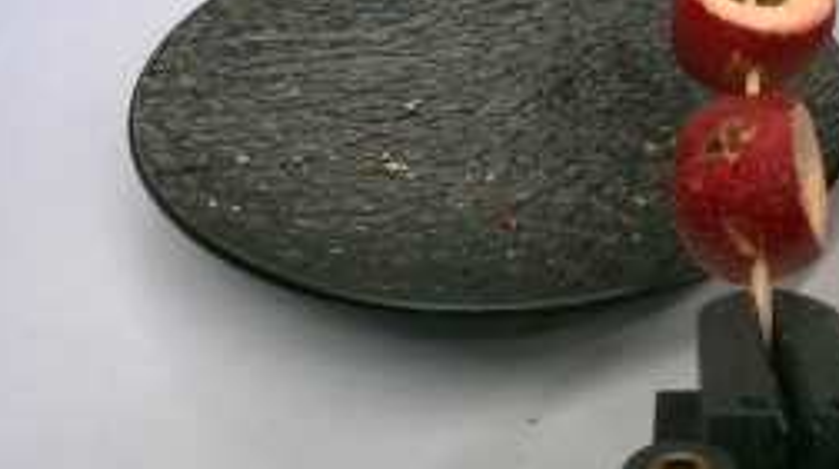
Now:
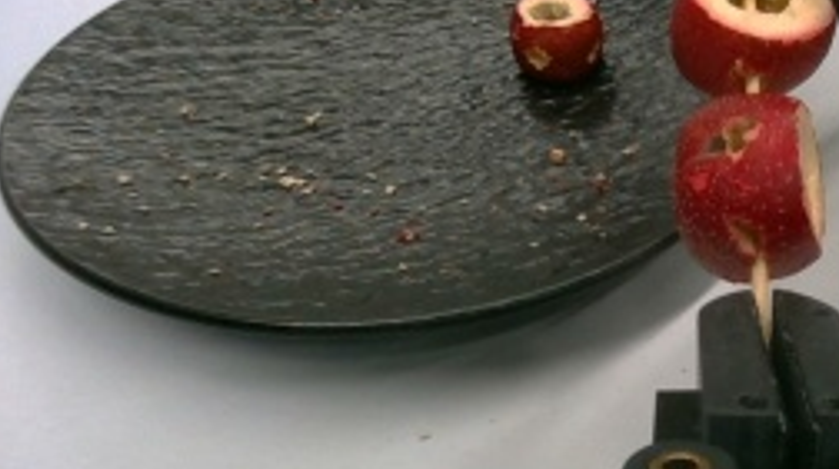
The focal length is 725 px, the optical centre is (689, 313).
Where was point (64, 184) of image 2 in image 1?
[192, 163]
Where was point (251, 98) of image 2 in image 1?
[352, 83]
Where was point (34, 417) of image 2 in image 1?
[167, 385]
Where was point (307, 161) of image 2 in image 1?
[409, 147]
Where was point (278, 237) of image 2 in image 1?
[389, 221]
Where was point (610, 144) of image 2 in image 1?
hidden
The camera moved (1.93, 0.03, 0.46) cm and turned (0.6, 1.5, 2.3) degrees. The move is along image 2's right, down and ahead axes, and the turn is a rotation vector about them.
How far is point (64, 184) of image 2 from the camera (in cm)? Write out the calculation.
Same point in image 1: (192, 163)
Lens distortion: small
With the camera's turn undone = (192, 163) rotated by (-0.6, -1.5, -2.3) degrees = (159, 189)
Shift in x = 159 - 64 = 95 px
Pixels from centre = 159 - 689 = -530 px
Depth = (focal length * move right - pixels from centre * move ahead) / shift = (725 * 1.93 - (-530) * 0.46) / 95 = (1399.25 - (-243.8)) / 95 = 1643.05 / 95 = 17.3 cm
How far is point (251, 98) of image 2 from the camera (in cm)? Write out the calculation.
Same point in image 1: (352, 83)
Lens distortion: small
With the camera's turn undone = (352, 83) rotated by (-0.6, -1.5, -2.3) degrees = (321, 103)
Shift in x = 321 - 251 = 70 px
Pixels from centre = 321 - 689 = -368 px
Depth = (focal length * move right - pixels from centre * move ahead) / shift = (725 * 1.93 - (-368) * 0.46) / 70 = (1399.25 - (-169.28)) / 70 = 1568.53 / 70 = 22.4 cm
